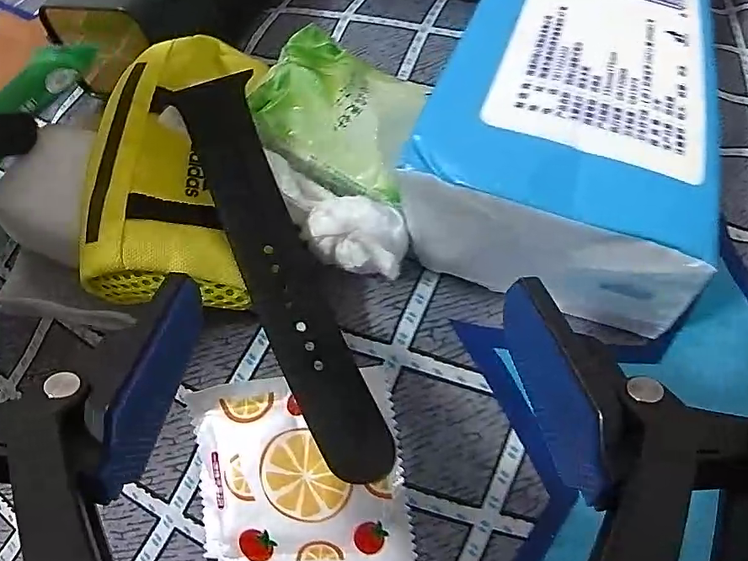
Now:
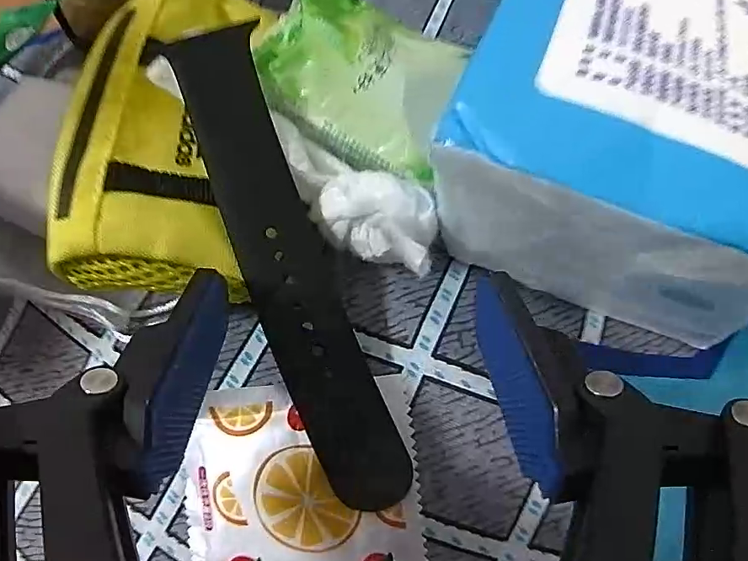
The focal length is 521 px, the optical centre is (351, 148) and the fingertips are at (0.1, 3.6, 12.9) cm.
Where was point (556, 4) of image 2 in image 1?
[501, 47]
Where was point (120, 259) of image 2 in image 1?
[143, 275]
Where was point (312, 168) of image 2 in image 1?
[301, 196]
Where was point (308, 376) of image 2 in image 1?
[303, 370]
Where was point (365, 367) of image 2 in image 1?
[352, 361]
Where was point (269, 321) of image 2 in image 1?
[269, 325]
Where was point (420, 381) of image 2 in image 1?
[399, 371]
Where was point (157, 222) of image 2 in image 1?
[173, 244]
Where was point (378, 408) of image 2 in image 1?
[364, 395]
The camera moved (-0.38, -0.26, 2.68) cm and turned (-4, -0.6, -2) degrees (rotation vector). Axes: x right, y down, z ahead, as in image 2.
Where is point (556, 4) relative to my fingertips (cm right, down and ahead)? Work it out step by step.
In image 1: (501, 47)
Lens distortion: too large to triangulate
Depth by eye ≈ 12.3 cm
Right of the camera ≈ 5.3 cm
Down from the camera ≈ -3.7 cm
From the fingertips = (right, down, depth) − fingertips = (5.3, -3.7, 12.3) − (0.1, 3.6, 12.9) = (5.2, -7.3, -0.6) cm
Would closing now pinch that exact spot? no
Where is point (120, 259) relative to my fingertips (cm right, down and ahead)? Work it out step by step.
In image 1: (143, 275)
Lens distortion: significant, but it mostly cancels in the depth
With the camera's turn undone = (143, 275) rotated by (4, 0.6, 2) degrees = (149, 230)
Disparity in x = 149 − 120 = 29 px
Pixels from centre = 149 − 351 = -202 px
Depth = (focal length × move right − pixels from centre × move ahead) / disparity = (521 × (-0.38) − (-202) × 2.68) / 29 = (-197.98 − (-541.36)) / 29 = 343.38 / 29 = 11.8 cm
Right of the camera ≈ -5.7 cm
Down from the camera ≈ 2.8 cm
From the fingertips = (right, down, depth) − fingertips = (-5.7, 2.8, 11.8) − (0.1, 3.6, 12.9) = (-5.8, -0.8, -1.1) cm
Would closing now pinch that exact spot? no
